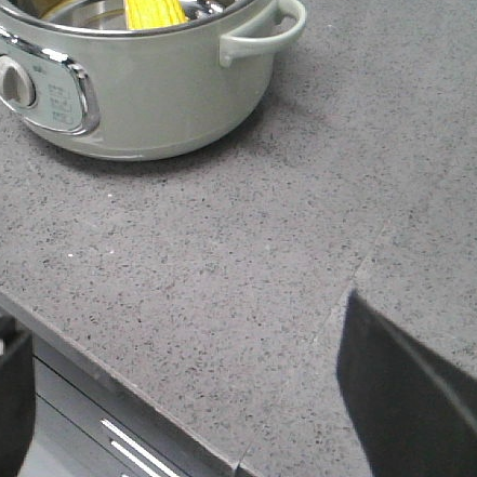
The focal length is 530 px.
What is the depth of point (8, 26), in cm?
37.0
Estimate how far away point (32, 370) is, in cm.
11.7
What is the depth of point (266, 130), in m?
0.48
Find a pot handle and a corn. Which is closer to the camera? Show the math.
Pot handle: pixel (235, 47), depth ≈ 35.9 cm
Corn: pixel (150, 3), depth ≈ 43.7 cm
Compare the depths: 35.9 < 43.7
Answer: pot handle
